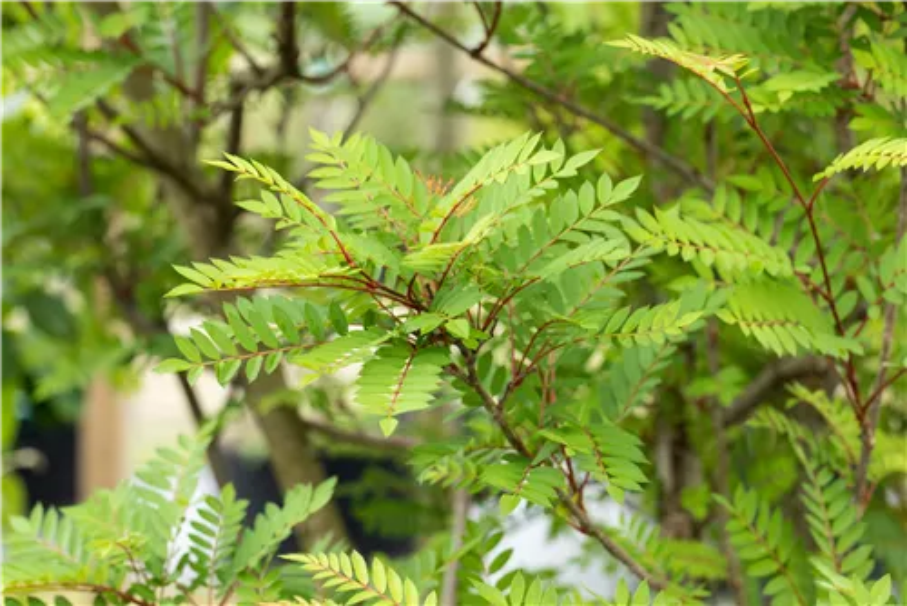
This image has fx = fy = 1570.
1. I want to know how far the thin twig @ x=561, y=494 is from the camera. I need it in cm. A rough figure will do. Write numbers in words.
One hundred centimetres
